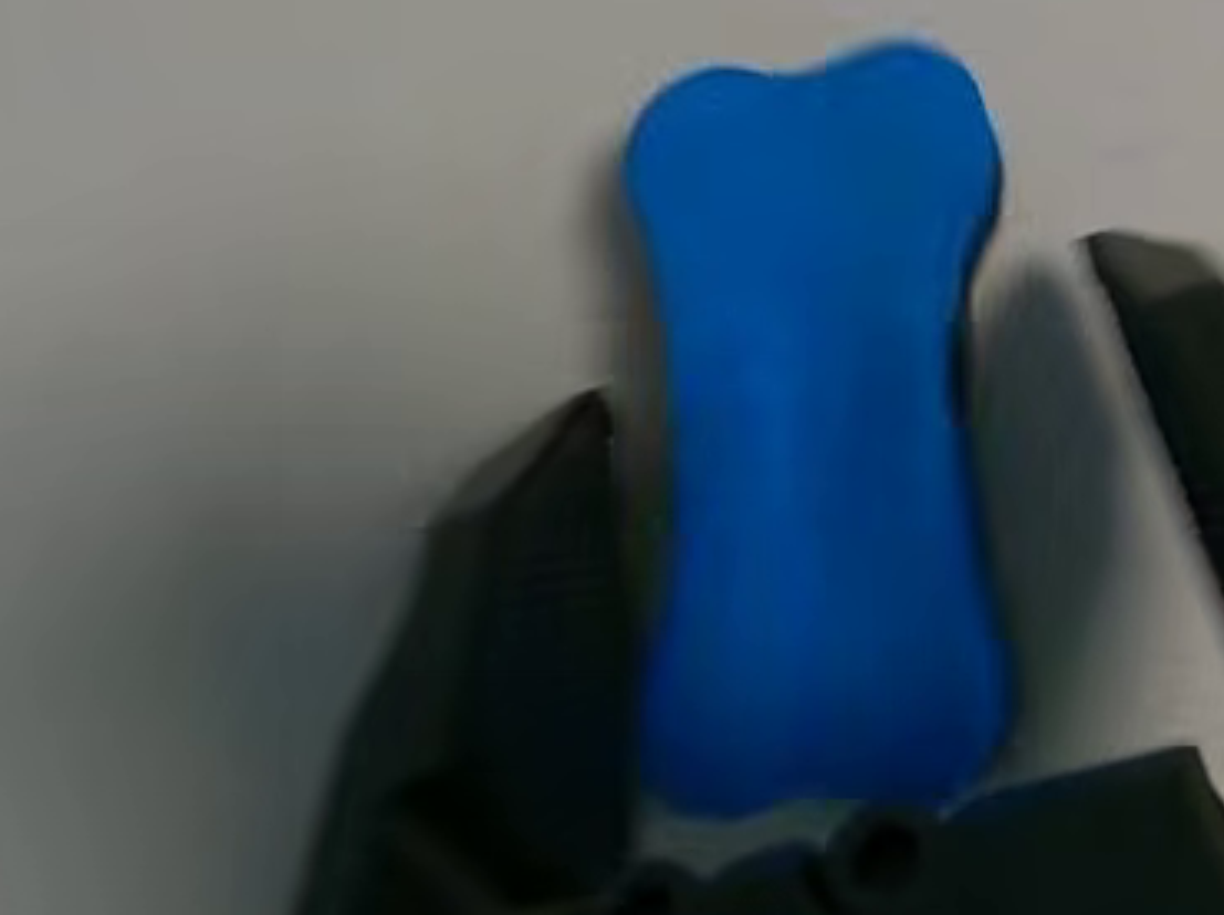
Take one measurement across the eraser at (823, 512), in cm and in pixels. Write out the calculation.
True size ≈ 7.2 cm
Edges: (806, 67), (835, 796)
Size in the image = sqrt((835 - 806)^2 + (796 - 67)^2) = 730 px
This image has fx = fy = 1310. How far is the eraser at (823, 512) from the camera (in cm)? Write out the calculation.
Depth = focal length * true size / size in the image = 1310 * 7.2 / 730 = 12.9 cm
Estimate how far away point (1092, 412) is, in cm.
15.2
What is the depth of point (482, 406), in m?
0.159
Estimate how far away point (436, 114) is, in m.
0.165
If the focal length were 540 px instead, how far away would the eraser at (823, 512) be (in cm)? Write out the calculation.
Depth = focal length * true size / size in the image = 540 * 7.2 / 730 = 5.3 cm
